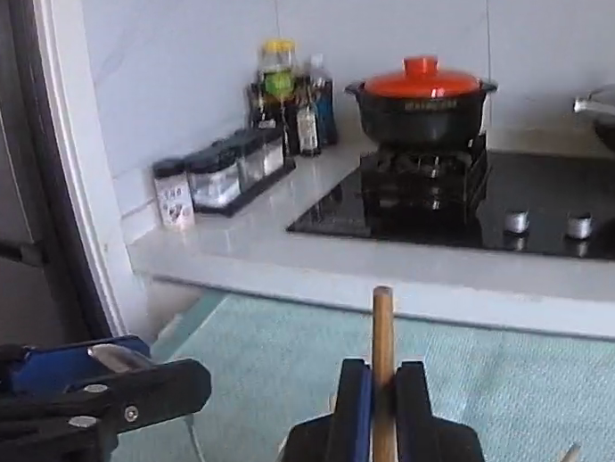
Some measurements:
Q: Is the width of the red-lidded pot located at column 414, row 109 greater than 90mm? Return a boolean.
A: True
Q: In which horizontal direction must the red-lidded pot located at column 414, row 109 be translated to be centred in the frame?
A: Left
